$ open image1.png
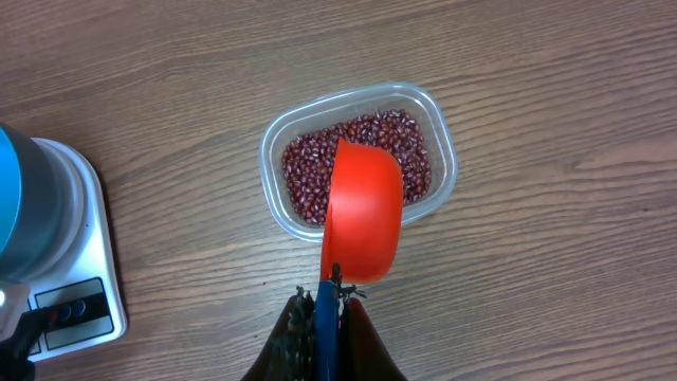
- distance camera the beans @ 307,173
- about 0.315 m
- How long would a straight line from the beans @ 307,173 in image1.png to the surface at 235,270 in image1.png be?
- about 0.126 m
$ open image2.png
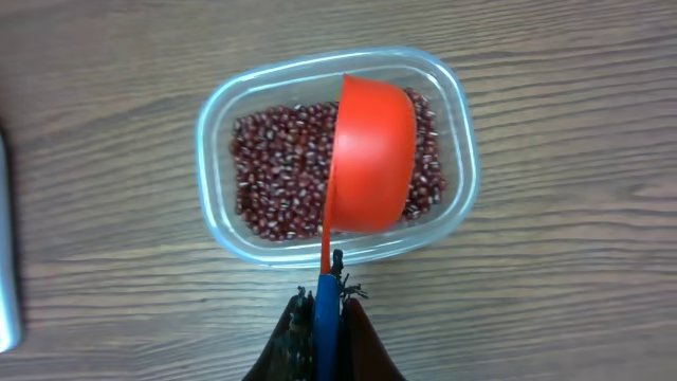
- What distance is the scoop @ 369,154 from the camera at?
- about 0.111 m
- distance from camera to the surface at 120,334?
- about 0.262 m
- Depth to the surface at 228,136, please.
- about 0.211 m
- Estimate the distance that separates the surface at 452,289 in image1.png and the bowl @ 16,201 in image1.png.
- about 0.374 m
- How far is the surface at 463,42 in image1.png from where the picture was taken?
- about 0.373 m
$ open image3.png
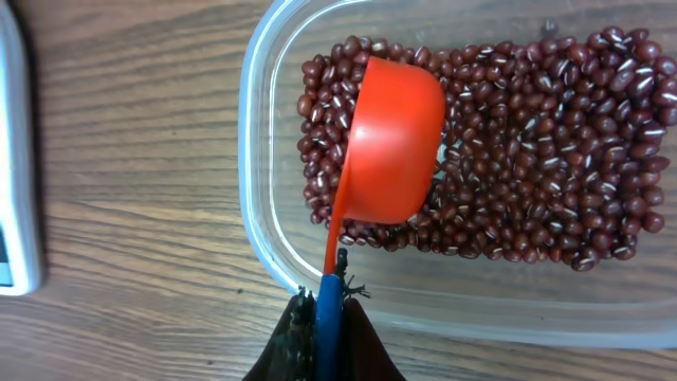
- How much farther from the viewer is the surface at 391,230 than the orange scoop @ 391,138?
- about 0.046 m
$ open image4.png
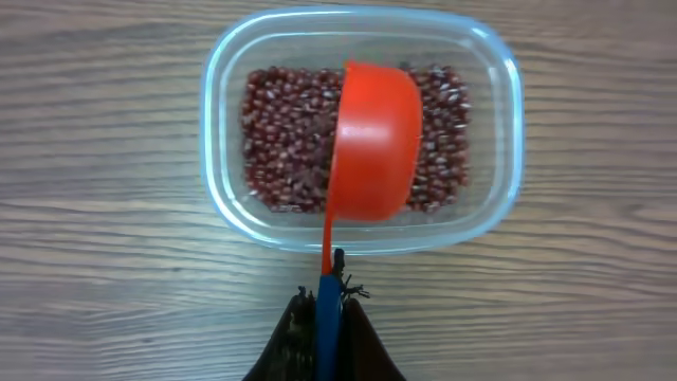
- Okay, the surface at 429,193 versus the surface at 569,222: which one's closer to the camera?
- the surface at 429,193
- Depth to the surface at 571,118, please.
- about 0.253 m
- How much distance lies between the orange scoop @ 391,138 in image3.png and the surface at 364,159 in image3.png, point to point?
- about 0.011 m
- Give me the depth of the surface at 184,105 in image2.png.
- about 0.277 m
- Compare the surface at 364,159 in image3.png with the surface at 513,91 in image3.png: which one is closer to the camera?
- the surface at 364,159 in image3.png
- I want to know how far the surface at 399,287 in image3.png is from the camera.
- about 0.182 m
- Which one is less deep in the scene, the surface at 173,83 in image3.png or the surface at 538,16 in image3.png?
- the surface at 538,16 in image3.png
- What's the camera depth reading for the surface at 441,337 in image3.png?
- about 0.179 m
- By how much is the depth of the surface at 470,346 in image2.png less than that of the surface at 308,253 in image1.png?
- 0.095 m
